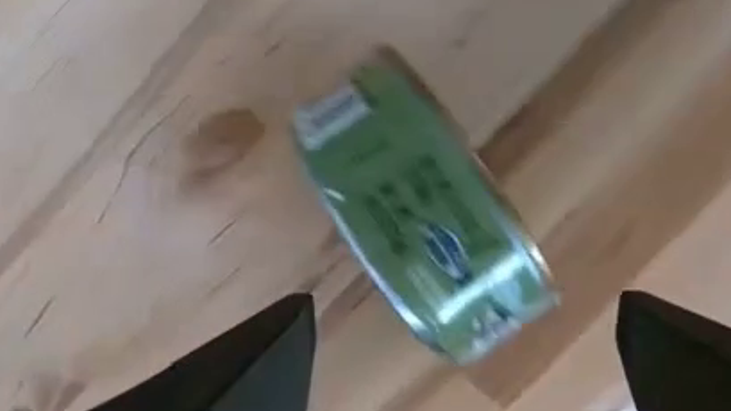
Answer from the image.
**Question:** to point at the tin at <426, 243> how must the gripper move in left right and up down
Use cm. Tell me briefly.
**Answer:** The offset is 0.9 cm left and 0.7 cm up.

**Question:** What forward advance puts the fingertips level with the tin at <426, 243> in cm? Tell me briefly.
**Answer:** Something like 1.8 cm.

